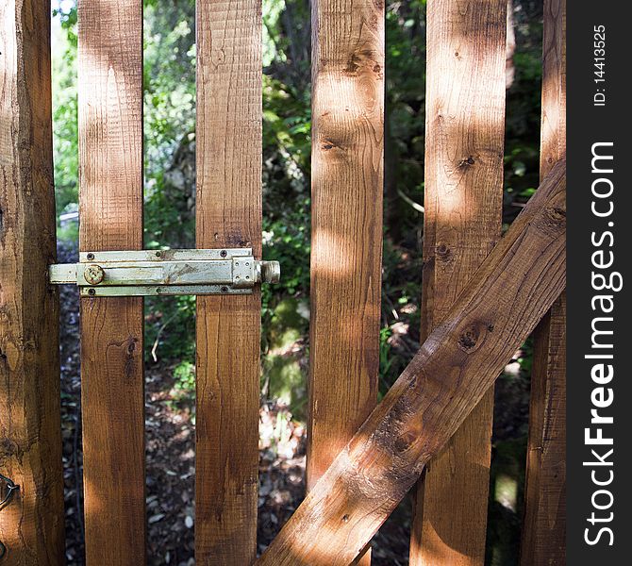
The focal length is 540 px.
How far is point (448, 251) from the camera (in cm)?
48.2
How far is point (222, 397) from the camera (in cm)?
47.9
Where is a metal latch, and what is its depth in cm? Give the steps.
Pixel: (166, 273)
Edges: (49, 274), (279, 271)
Apparent span = sqrt((279 - 49)^2 + (274 - 271)^2) = 230 px
Physical span: about 20.0 cm
Depth = focal length * physical span / apparent span = 540 * 20.0 / 230 = 47.0 cm
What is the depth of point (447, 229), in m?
0.48
